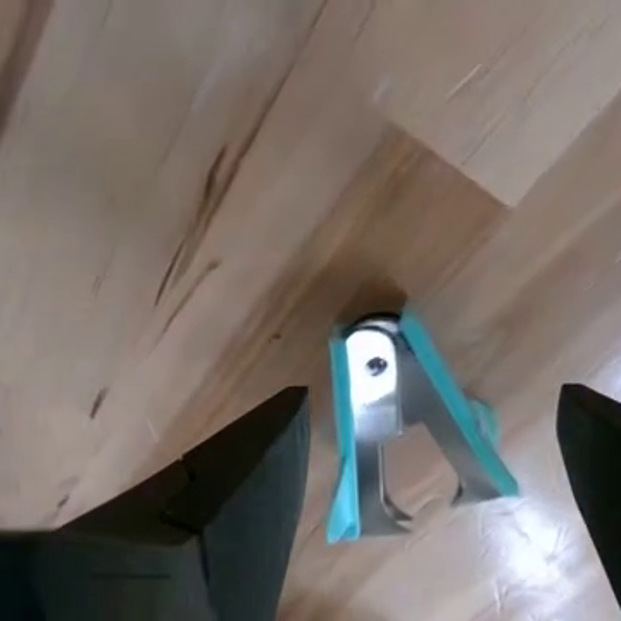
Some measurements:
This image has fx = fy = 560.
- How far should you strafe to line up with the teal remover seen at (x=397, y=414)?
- 0.8 cm left.
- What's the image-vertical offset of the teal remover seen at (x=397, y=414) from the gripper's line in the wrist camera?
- Offset is 0.9 cm down.
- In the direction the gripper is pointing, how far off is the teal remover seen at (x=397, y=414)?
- Close to 1.2 cm.
